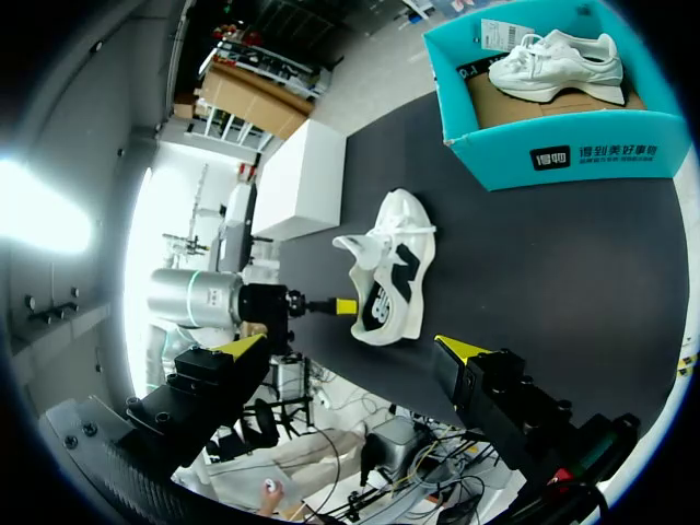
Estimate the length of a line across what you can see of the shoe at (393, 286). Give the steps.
Physical span ≈ 24.0 cm
Edge pixels: (378, 211), (404, 337)
Span in pixels = √((404 − 378)² + (337 − 211)²) = 129 px
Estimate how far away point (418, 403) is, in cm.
36.7
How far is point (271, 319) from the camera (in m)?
0.330
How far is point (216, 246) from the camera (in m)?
2.645
